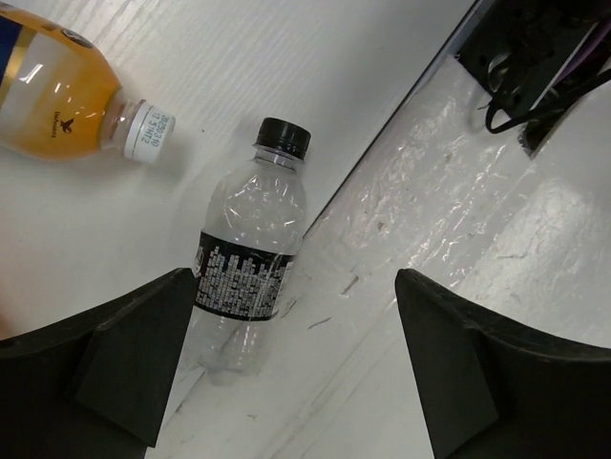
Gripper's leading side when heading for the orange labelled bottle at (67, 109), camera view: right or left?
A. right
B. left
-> B
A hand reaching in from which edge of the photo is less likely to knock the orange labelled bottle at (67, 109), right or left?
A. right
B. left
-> A
